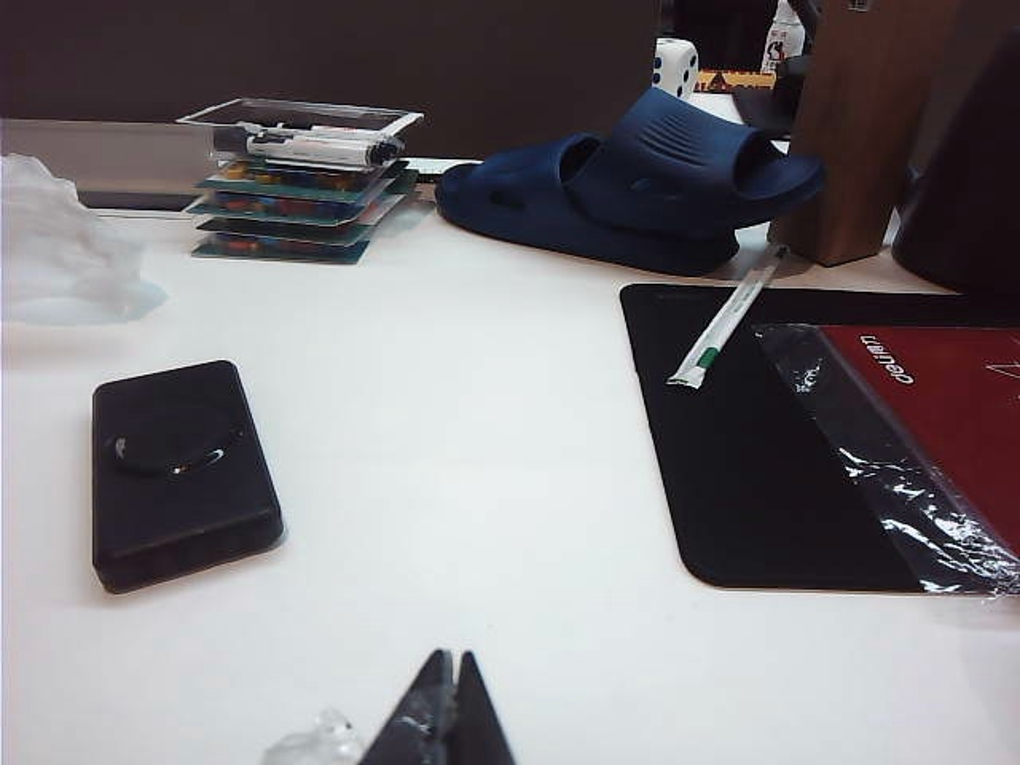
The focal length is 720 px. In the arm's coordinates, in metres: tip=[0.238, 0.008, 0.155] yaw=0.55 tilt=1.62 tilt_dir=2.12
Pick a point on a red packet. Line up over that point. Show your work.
Red packet: pixel (933, 384)
Spot straight below the gripper: below the picture
Gap right in the picture ≈ 0.242 m
Gap up in the picture ≈ 0.305 m
Picture right, in the arm's axes = (cos(yaw), sin(yaw)) = (cos(0.55), sin(0.55)) = (0.853, 0.523)
Picture up, in the arm's axes = (-sin(yaw), cos(yaw)) = (-0.523, 0.853)
Move = gap right × picture right + gap up × picture up = 0.242 × (0.853, 0.523) + 0.305 × (-0.523, 0.853) = (0.047, 0.387) m
Goal = tip + move = (0.238, 0.008) + (0.047, 0.387) = (0.285, 0.395) m
Distance to move = √(0.047² + 0.387²) = 0.390 m
Already lined up (within 0.02 m)? 0.390 ≥ 0.02, so no
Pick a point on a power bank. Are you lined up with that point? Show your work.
Power bank: pixel (180, 469)
Spot straight below the gripper: below the picture
Gap right in the picture ≈ -0.140 m
Gap up in the picture ≈ 0.189 m
Picture right, in the arm's axes = (cos(yaw), sin(yaw)) = (cos(0.55), sin(0.55)) = (0.853, 0.523)
Picture up, in the arm's axes = (-sin(yaw), cos(yaw)) = (-0.523, 0.853)
Move = gap right × picture right + gap up × picture up = -0.140 × (0.853, 0.523) + 0.189 × (-0.523, 0.853) = (-0.218, 0.088) m
Goal = tip + move = (0.238, 0.008) + (-0.218, 0.088) = (0.020, 0.096) m
Distance to move = √((-0.218)² + 0.088²) = 0.235 m
Lined up (within 0.02 m)? 0.235 ≥ 0.02, so no
